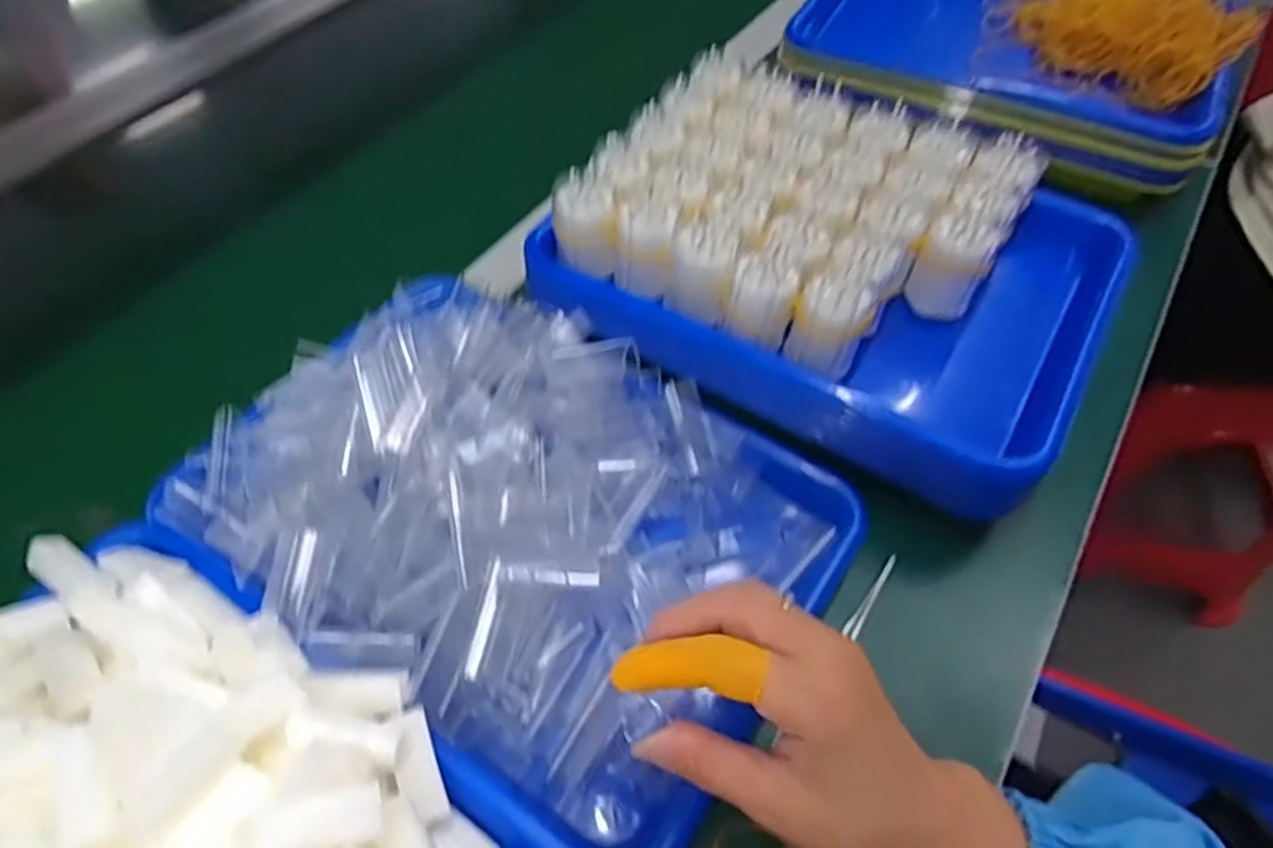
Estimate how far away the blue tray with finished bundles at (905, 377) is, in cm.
48.9
